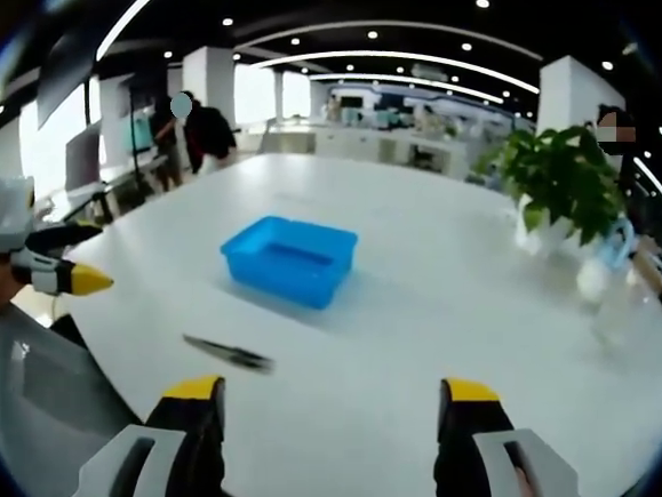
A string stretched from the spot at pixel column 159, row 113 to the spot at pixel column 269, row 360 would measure 249.6 cm.
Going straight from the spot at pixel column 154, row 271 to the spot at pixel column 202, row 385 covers 35.4 cm.
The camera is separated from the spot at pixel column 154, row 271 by 36.0 cm.
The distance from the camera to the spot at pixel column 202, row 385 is 11.1 cm.
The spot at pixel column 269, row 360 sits 23.9 cm from the camera.
